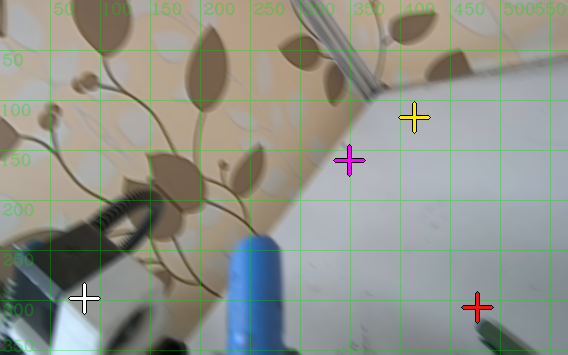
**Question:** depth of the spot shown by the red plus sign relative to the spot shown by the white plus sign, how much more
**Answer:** 9.5in

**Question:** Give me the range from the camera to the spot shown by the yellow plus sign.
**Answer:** 25.8in

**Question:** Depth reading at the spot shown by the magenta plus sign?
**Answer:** 27.4in

